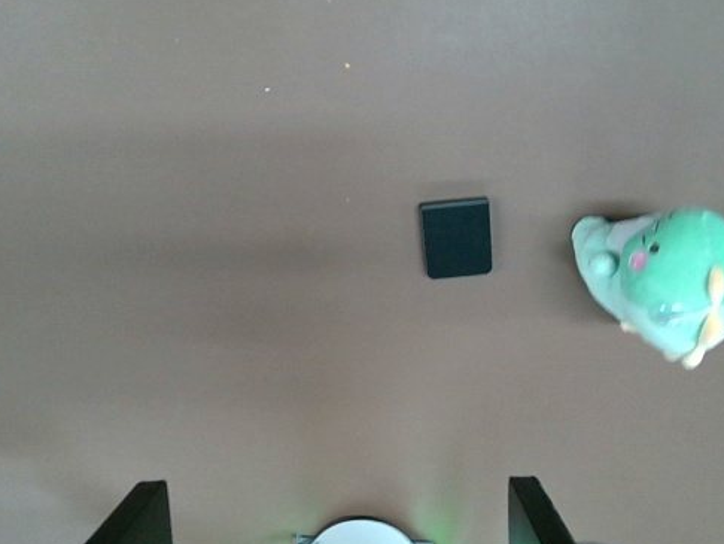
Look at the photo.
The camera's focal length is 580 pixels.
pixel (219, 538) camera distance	78.9 centimetres.
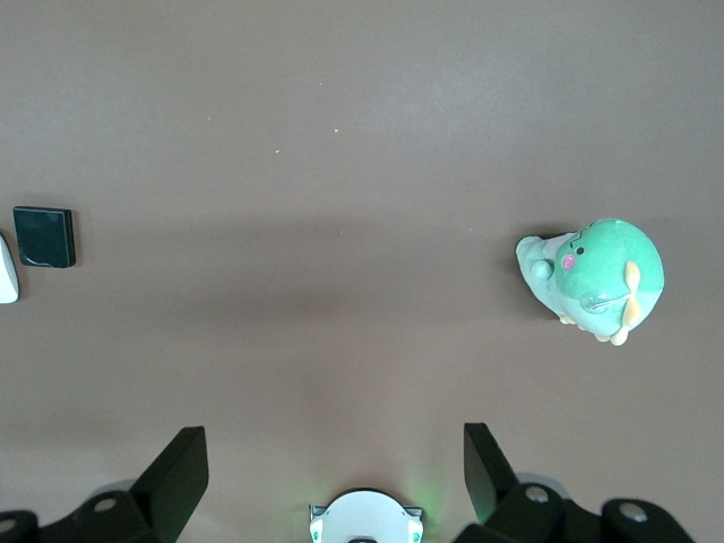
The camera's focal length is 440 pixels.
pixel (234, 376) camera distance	67.2 centimetres.
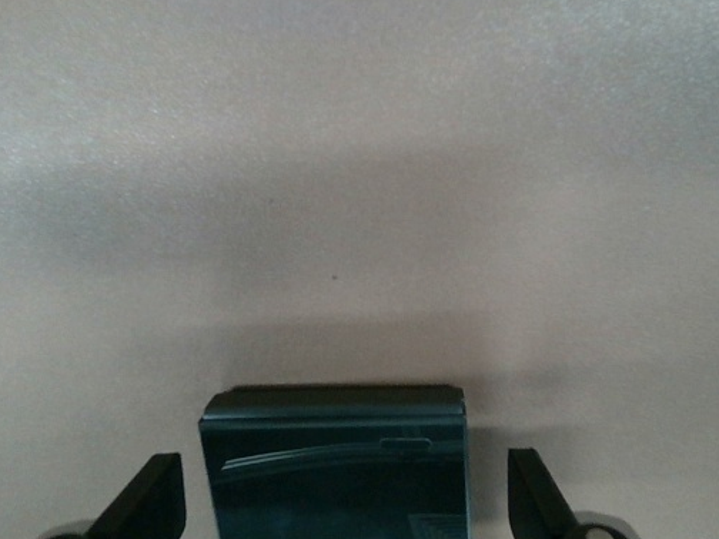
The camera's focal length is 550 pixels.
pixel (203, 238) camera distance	14.8 centimetres.
